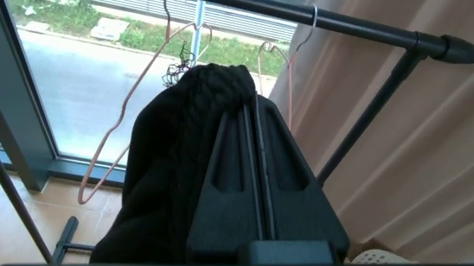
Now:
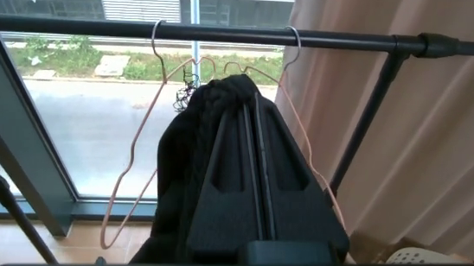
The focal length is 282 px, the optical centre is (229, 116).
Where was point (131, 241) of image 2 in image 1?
[107, 205]
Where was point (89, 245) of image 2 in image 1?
[63, 204]
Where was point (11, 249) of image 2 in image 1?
out of view
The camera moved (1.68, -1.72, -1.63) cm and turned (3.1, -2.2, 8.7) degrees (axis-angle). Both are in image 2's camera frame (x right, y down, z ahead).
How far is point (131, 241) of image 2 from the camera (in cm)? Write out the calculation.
Match in image 1: (107, 205)
Lens distortion: small
Corrected for the turn = (107, 205) rotated by (-3.1, 2.2, -8.7) degrees = (133, 237)
Shift in y = 237 − 241 = -4 px, too small to triangulate
Estimated depth ≈ 130.0 cm
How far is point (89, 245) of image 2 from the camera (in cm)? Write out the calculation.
Match in image 1: (63, 204)
Lens distortion: small
Corrected for the turn = (63, 204) rotated by (-3.1, 2.2, -8.7) degrees = (90, 242)
Shift in y = 242 − 245 = -3 px, too small to triangulate
Estimated depth ≈ 127.1 cm
